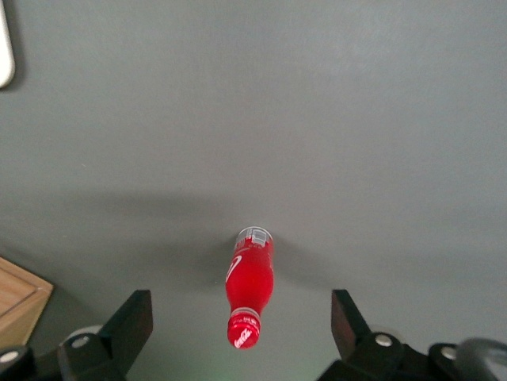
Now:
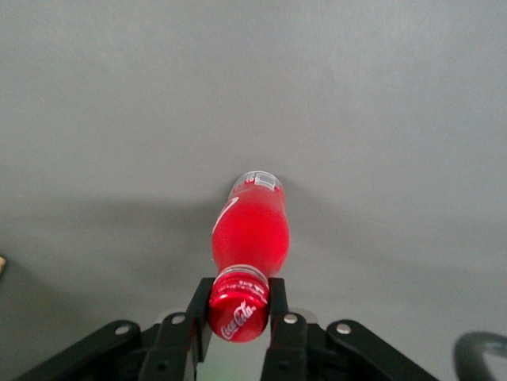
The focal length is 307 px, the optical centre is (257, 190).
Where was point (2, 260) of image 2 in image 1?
[51, 286]
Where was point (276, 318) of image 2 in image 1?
on the gripper
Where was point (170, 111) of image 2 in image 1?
[186, 177]
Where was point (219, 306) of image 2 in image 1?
moved
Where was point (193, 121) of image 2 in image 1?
[203, 185]
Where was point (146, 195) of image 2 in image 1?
[165, 239]
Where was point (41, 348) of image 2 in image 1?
hidden
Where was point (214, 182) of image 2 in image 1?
[218, 230]
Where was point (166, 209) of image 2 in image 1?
[181, 250]
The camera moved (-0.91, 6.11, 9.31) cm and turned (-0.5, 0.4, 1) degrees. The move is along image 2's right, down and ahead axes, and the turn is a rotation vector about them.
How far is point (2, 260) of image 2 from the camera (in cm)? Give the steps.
Match in image 1: (51, 286)
Lens distortion: small
Corrected for the turn = (51, 286) rotated by (0.5, -0.4, -1) degrees = (50, 287)
Parallax in x = 50 - 2 = 48 px
Pixels from centre = 50 - 257 = -207 px
Depth = (focal length · move right - pixels from centre · move ahead) / parallax = (307 · (-0.91) - (-207) · 9.31) / 48 = (-279.37 - (-1927.17)) / 48 = 1647.8 / 48 = 34.3 cm
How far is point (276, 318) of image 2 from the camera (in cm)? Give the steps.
Match in image 1: it moves with the camera, so can't triangulate
Estimated depth ≈ 11.0 cm
